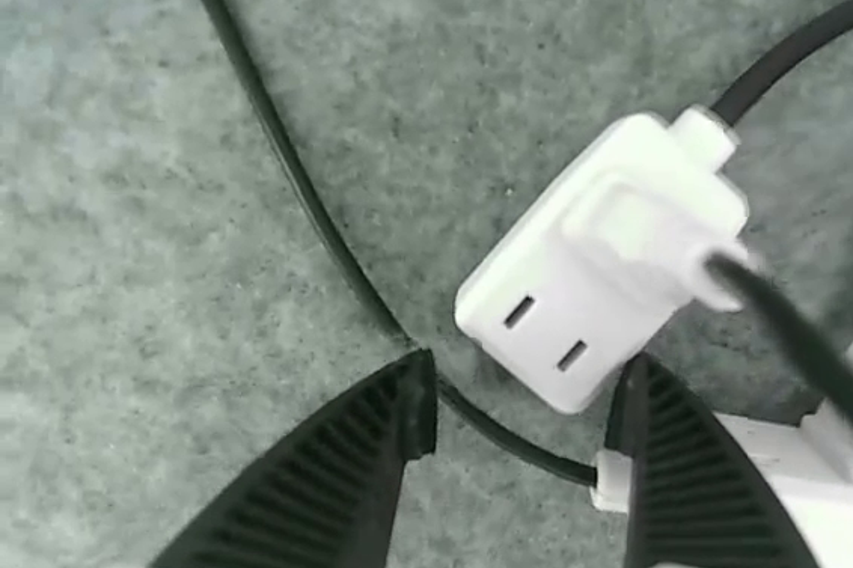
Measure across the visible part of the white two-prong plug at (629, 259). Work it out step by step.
Physical size ≈ 5.1 cm
Opposite edges: (515, 374), (716, 172)
Size in pixels = √((716 - 515)² + (374 - 172)²) = 285 px
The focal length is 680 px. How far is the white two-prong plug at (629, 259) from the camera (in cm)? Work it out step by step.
Distance from the camera = focal length · physical size / size in pixels = 680 · 5.1 / 285 = 12.2 cm
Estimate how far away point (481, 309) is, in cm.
12.3
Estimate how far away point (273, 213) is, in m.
0.14
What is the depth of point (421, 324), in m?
0.14
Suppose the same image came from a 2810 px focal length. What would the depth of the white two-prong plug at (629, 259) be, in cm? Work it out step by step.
Distance from the camera = focal length · physical size / size in pixels = 2810 · 5.1 / 285 = 50.3 cm
